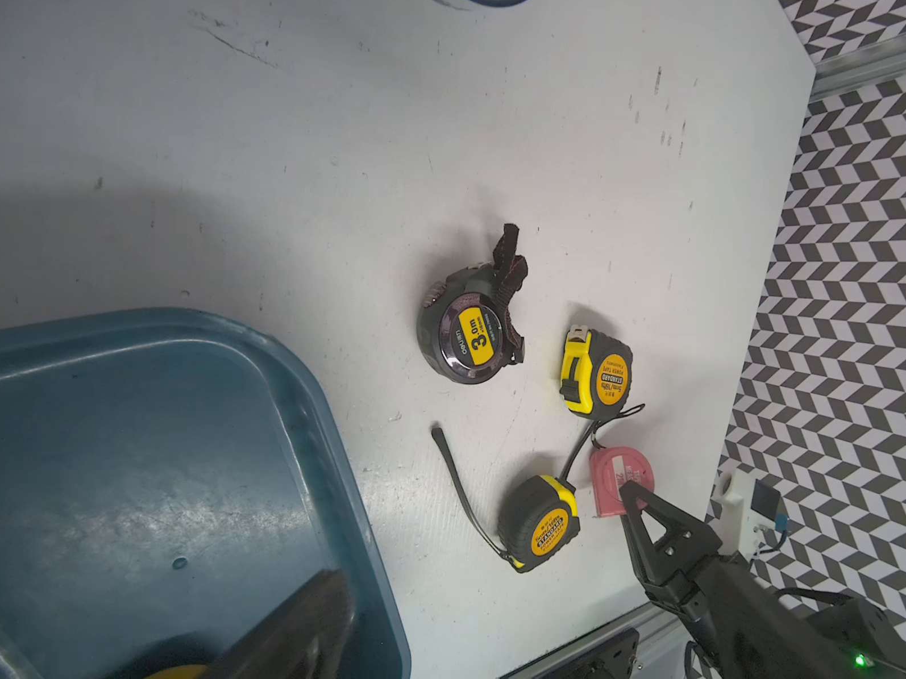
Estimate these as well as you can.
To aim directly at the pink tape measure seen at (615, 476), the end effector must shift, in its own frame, down.
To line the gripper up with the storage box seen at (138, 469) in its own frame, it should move 179mm to the left and 43mm down.
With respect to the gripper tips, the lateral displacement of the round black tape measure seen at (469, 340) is 20mm to the left.
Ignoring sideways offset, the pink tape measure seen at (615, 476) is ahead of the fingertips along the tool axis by 226mm.
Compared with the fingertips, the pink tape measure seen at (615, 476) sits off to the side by 113mm to the right.
